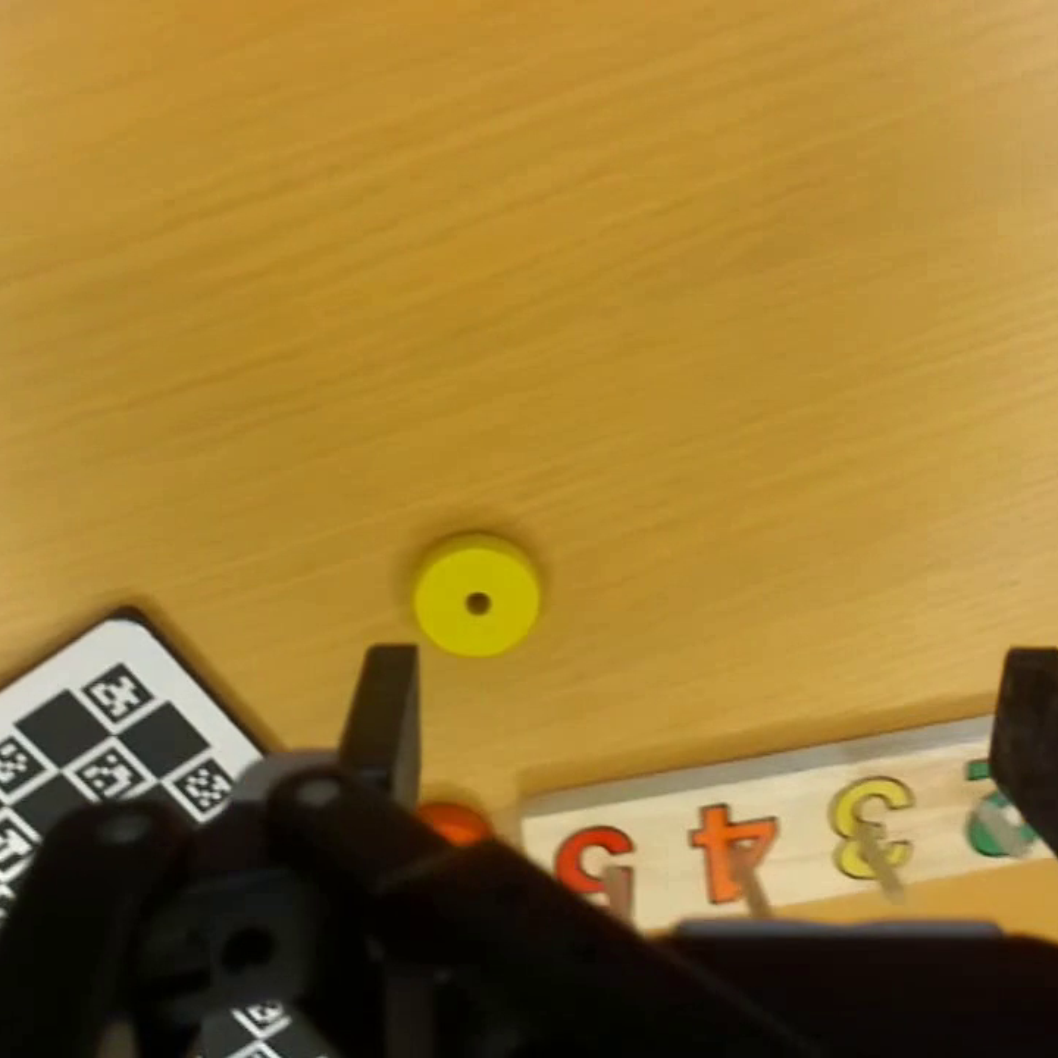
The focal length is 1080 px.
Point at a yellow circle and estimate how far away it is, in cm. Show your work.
Location: (475, 589)
Edges: (413, 595), (540, 595)
Apparent size = 540 − 413 = 127 px
Actual size ≈ 3.6 cm
Distance from the camera = focal length × actual size / apparent size = 1080 × 3.6 / 127 = 30.6 cm
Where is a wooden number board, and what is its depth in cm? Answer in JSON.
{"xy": [788, 810], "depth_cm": 35.0}
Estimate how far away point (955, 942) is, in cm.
9.5
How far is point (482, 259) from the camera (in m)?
0.279
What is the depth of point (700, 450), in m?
0.306
